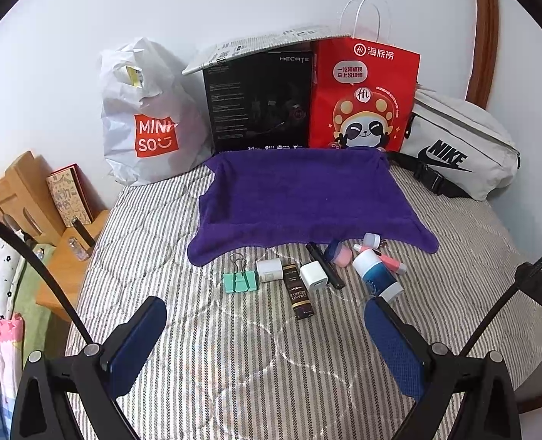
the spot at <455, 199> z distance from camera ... 424 mm
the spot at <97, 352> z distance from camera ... 57 mm
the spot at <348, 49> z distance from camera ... 340 mm
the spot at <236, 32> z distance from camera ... 396 mm
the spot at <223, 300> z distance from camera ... 291 mm
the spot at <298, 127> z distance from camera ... 477 mm
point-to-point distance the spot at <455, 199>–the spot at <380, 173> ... 211 mm
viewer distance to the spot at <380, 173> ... 435 mm
